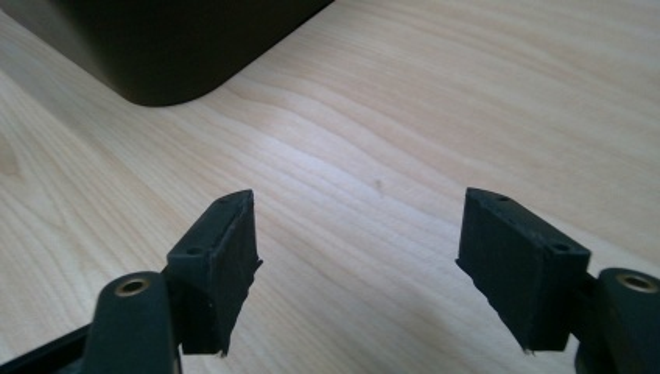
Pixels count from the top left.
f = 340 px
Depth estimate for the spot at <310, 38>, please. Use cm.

approximately 21.8 cm

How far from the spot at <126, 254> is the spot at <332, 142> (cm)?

approximately 10.5 cm

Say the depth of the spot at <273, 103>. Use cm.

approximately 18.7 cm

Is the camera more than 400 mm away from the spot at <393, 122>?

no

